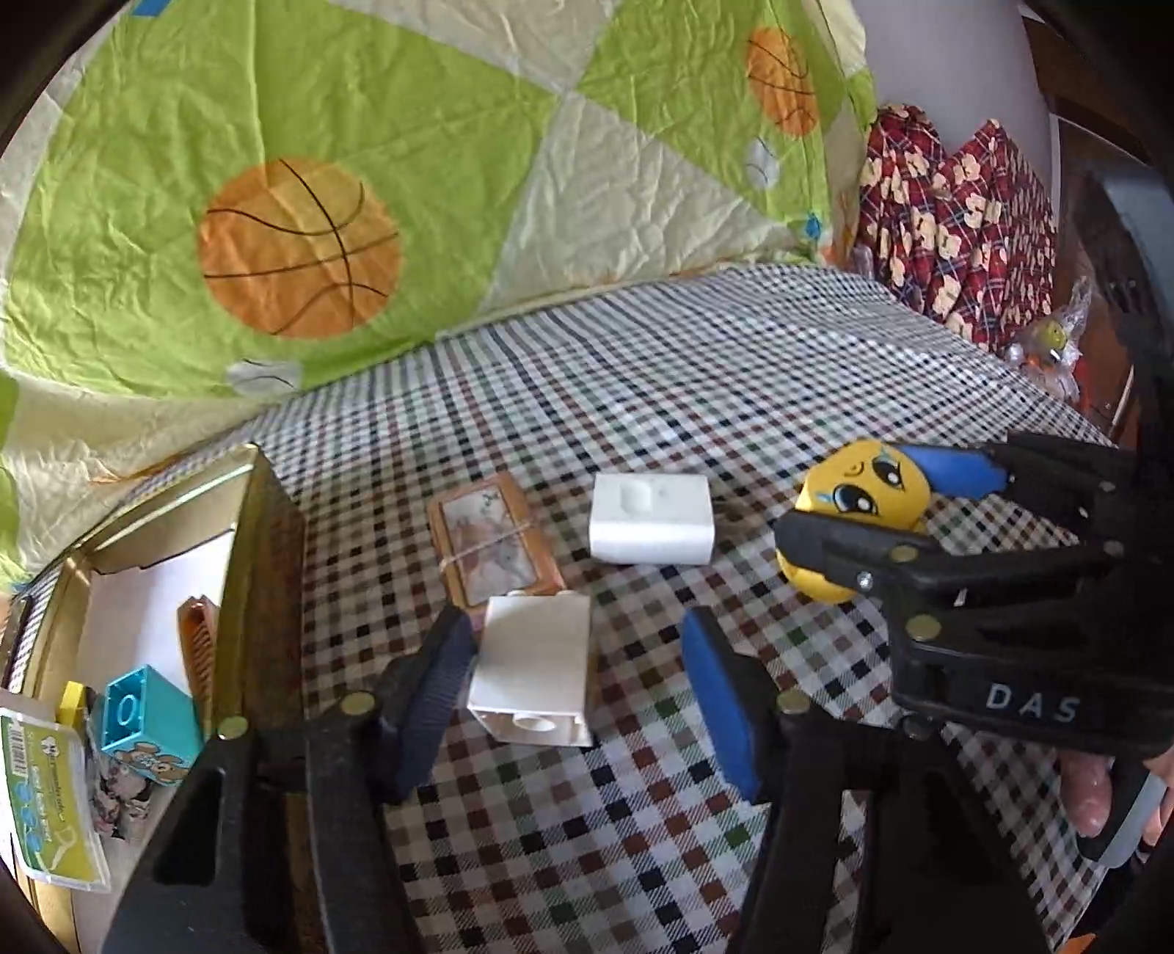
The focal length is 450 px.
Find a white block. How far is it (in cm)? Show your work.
Pixel: (646, 518)
Edges: (590, 519), (713, 519)
Size in the image = 713 − 590 = 123 px
Actual size ≈ 4.6 cm
Depth = focal length × actual size ÷ size in the image = 450 × 4.6 ÷ 123 = 16.8 cm
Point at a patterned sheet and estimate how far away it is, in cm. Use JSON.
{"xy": [739, 376], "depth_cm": 27.9}
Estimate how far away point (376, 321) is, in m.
0.313
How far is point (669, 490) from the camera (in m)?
0.175
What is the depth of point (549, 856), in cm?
9.9
